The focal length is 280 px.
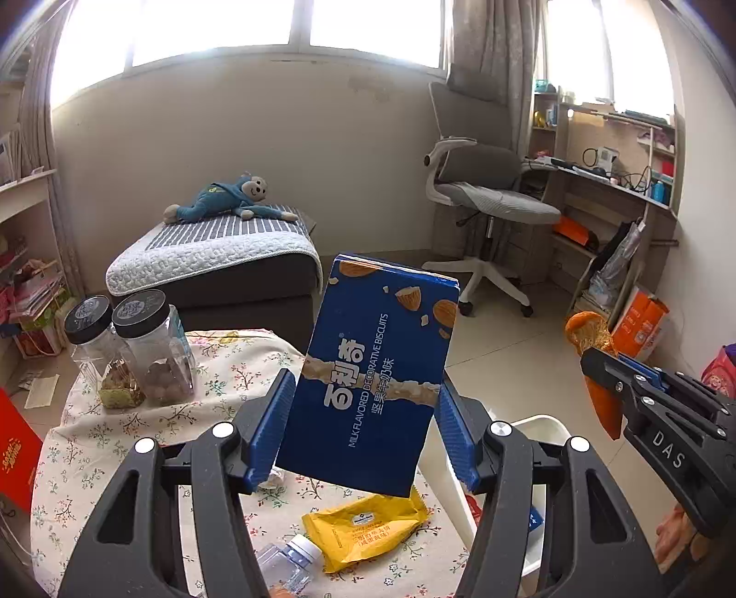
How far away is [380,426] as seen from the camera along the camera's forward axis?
99 millimetres

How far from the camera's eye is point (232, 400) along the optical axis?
0.36m

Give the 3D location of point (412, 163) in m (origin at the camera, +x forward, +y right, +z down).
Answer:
(1.237, 0.243, -0.681)

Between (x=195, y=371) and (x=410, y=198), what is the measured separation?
4.062 ft

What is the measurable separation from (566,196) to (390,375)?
5.650 ft

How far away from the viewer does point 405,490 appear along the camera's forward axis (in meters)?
0.09

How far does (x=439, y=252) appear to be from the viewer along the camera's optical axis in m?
1.47

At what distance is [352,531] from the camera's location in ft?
0.74

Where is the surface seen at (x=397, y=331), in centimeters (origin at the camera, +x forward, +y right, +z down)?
(10.7, 1.3, 1.0)

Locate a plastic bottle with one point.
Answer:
(294, 556)

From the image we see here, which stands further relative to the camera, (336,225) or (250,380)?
(336,225)

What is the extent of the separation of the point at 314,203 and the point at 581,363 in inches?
47.53

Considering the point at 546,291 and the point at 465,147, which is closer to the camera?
the point at 465,147

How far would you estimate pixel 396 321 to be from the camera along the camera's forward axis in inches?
4.27

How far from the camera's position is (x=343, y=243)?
133.2 cm

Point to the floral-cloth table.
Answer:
(92, 436)

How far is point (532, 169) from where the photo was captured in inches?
44.20

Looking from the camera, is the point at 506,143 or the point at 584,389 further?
the point at 506,143

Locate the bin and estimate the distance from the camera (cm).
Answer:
(547, 423), 35.5 cm

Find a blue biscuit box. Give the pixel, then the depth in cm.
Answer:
(372, 367), 10.4 cm

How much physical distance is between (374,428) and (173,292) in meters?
0.64

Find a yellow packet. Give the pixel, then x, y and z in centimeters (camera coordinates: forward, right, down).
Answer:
(368, 524), at (23.3, 0.6, 23.1)
